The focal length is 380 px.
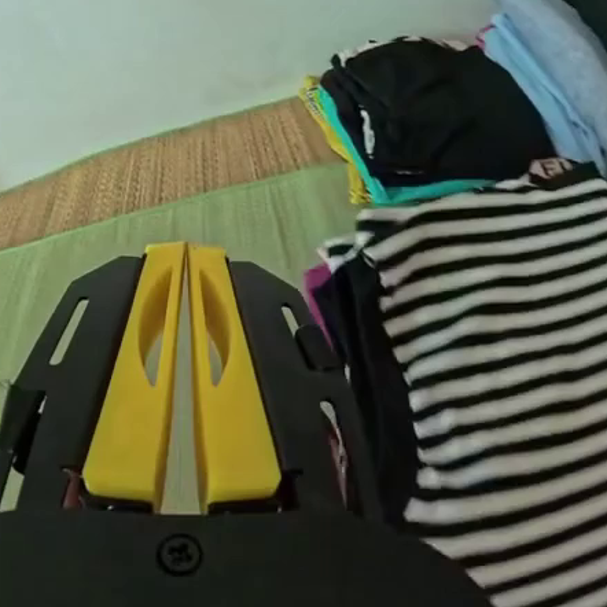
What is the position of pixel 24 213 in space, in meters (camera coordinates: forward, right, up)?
(0.837, -0.757, 0.242)

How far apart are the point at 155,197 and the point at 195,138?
0.234 m

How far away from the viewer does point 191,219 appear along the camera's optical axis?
2.368ft

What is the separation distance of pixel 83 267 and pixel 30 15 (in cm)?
63.5

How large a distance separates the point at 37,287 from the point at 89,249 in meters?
0.142

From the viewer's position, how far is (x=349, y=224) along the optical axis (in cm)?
66.0

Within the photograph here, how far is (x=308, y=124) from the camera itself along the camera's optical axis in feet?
2.838

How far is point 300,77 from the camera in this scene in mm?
887

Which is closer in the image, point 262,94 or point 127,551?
point 127,551

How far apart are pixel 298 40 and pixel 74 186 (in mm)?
706

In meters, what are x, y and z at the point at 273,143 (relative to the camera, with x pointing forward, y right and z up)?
(0.835, -0.055, 0.364)

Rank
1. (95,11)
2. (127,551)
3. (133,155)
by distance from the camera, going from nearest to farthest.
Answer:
1. (127,551)
2. (95,11)
3. (133,155)

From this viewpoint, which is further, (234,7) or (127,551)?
(234,7)

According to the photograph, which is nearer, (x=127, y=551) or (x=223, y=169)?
(x=127, y=551)

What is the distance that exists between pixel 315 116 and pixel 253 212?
33.7cm

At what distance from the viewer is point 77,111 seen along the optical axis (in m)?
0.801

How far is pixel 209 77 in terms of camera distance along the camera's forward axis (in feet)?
2.732

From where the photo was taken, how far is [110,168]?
0.888 m

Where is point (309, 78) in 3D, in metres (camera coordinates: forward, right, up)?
(0.890, 0.044, 0.564)

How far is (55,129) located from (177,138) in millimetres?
354

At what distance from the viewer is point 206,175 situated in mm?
803

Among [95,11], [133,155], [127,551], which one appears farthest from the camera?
[133,155]

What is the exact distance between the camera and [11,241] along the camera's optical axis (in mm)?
773
